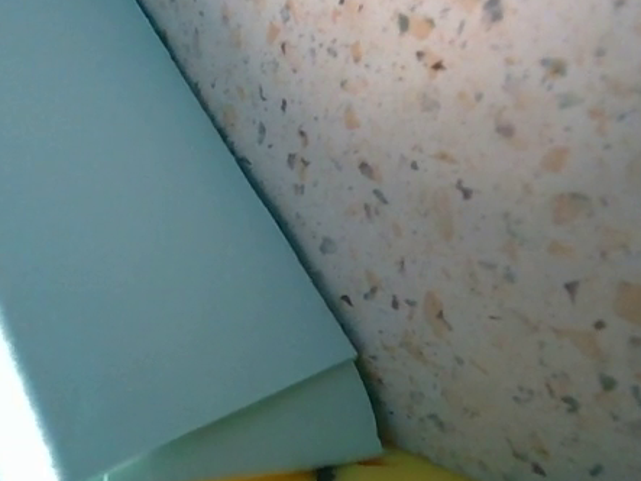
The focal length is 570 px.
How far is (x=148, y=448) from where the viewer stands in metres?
0.06

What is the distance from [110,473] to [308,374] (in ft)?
0.09

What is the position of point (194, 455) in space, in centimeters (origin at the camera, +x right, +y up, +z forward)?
(-1.5, -2.6, 6.9)

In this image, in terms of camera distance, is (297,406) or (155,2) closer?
(297,406)

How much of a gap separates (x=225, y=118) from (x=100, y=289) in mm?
37

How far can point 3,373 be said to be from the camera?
0.210 ft

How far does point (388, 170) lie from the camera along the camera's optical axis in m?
0.07

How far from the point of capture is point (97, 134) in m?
0.08

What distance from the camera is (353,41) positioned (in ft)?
0.22

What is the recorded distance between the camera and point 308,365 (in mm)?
77

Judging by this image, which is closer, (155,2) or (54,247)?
(54,247)

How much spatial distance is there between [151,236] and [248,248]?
0.046 feet

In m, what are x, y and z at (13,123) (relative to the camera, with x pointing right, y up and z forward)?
(-0.043, 0.016, 0.079)

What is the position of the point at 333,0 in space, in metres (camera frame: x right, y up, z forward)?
(0.002, 0.028, 0.068)

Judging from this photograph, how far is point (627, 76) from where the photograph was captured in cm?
4.5

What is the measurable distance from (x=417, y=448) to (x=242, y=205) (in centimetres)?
4.4

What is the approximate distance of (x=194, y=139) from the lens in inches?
3.58

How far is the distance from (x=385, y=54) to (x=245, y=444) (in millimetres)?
50

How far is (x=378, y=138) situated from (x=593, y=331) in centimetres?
3.2

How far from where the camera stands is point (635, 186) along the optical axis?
47mm

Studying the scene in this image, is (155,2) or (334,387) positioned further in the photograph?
(155,2)
